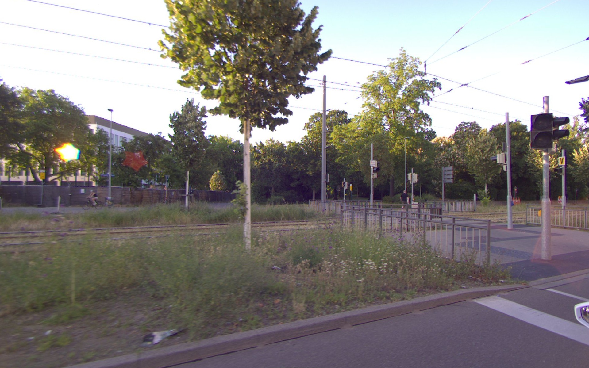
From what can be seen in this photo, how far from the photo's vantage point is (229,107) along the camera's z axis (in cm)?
499

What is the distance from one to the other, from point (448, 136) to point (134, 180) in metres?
44.4

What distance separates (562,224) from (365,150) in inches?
1067

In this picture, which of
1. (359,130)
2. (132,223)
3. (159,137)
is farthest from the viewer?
(359,130)

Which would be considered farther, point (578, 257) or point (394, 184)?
point (394, 184)

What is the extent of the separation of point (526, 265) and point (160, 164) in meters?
44.7

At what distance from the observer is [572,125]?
199ft

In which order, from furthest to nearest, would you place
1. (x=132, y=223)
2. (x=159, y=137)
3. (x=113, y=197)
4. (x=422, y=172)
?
1. (x=422, y=172)
2. (x=159, y=137)
3. (x=113, y=197)
4. (x=132, y=223)

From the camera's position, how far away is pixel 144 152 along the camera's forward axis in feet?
116

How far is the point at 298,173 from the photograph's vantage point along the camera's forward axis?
43926 mm

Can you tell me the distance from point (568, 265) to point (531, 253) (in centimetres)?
126

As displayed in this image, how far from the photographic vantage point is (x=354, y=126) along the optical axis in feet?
143

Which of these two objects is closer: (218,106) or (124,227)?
(218,106)

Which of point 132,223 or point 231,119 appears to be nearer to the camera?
point 231,119

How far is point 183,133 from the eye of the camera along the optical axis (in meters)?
17.2

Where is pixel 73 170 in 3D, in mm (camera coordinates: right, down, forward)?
(-46149, -3030, 62383)

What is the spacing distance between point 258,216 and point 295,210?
7.12ft

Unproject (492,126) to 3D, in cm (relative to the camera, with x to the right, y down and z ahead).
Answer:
(3289, -971, 5073)

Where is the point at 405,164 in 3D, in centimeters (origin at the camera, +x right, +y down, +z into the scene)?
(1595, -310, 4437)

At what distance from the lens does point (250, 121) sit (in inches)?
244

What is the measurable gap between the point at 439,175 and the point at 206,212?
3769 cm

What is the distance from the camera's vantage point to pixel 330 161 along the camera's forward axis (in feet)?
140

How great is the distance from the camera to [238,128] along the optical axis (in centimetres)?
631
